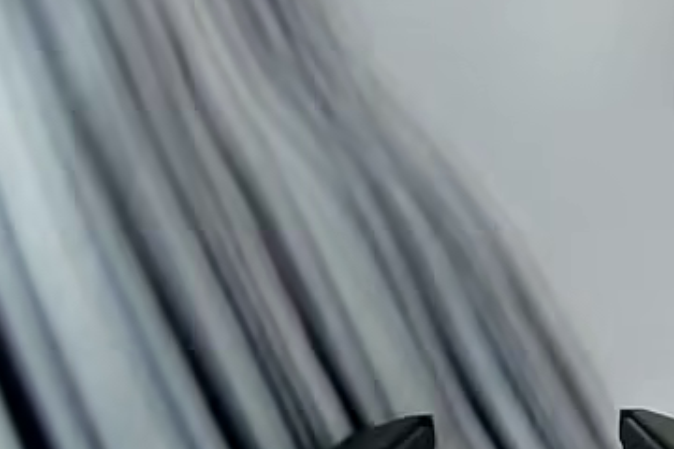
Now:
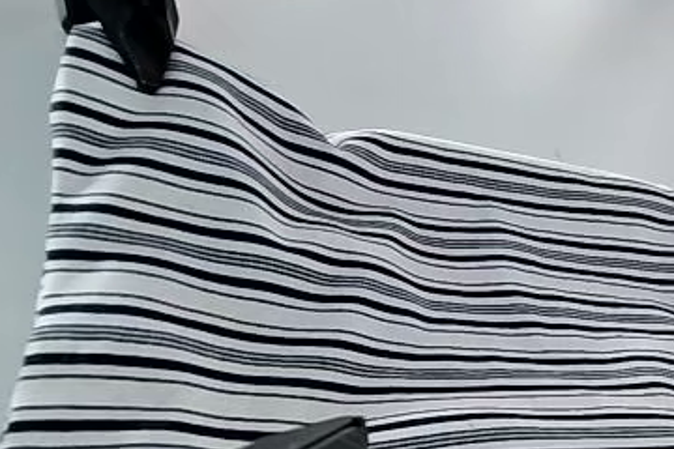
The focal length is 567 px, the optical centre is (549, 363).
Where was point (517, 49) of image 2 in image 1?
out of view
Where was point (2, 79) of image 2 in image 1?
out of view
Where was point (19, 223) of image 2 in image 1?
out of view
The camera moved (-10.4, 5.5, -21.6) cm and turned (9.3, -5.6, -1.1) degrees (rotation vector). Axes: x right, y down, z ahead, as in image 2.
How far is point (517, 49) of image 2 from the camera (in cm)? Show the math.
Same point in image 1: out of view, so can't triangulate
Depth ≈ 38.5 cm
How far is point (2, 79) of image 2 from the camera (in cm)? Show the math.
Same point in image 1: out of view, so can't triangulate
Depth ≈ 20.9 cm
